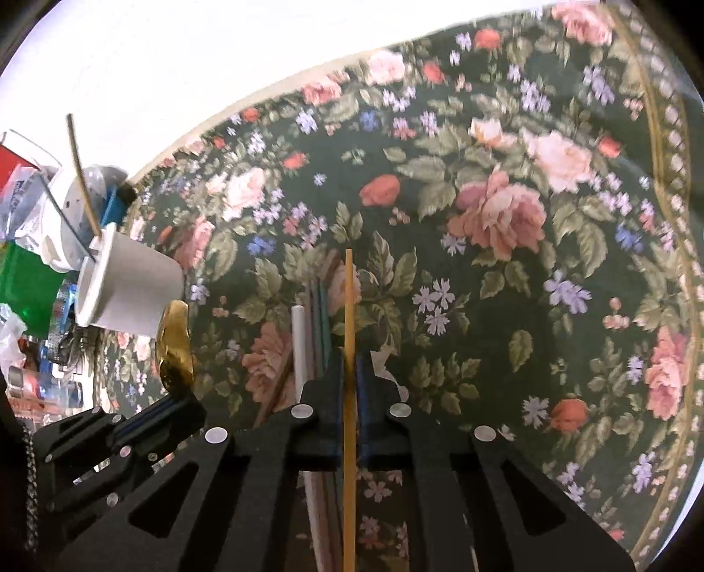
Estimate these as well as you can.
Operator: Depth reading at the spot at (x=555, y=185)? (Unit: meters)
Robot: 0.122
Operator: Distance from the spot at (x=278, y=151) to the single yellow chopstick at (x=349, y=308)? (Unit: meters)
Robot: 0.174
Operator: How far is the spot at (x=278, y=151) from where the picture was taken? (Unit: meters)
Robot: 0.223
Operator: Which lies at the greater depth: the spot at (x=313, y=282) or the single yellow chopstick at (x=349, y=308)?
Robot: spot at (x=313, y=282)
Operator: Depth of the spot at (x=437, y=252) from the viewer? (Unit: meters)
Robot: 0.141
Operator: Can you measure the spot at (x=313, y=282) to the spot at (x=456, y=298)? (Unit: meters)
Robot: 0.085
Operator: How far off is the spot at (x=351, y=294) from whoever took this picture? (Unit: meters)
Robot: 0.140
